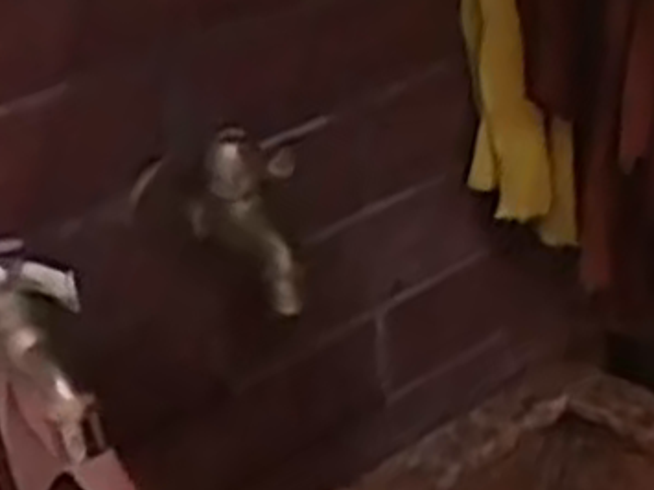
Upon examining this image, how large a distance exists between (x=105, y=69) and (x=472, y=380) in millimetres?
366

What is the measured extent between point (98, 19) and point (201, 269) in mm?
136

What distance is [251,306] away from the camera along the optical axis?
0.715 meters

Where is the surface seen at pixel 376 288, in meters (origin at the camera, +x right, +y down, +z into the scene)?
(0.029, 0.025, 0.809)

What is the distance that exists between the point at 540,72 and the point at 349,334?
0.190m

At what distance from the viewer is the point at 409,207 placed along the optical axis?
806mm

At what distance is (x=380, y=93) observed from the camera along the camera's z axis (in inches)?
29.71

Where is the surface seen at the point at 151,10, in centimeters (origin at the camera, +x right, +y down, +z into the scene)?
(-8.4, -11.3, 67.0)

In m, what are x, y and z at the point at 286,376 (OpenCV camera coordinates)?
(-0.022, 0.072, 0.768)

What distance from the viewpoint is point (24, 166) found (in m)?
0.629

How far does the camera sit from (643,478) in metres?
0.898

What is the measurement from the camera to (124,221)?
0.670 m

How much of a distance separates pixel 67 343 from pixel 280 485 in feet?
0.638

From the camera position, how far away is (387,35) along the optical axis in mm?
735

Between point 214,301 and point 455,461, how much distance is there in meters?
0.217

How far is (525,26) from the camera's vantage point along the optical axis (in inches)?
27.70

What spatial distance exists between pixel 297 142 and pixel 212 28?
9.0 centimetres

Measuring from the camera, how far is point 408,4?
72.7cm
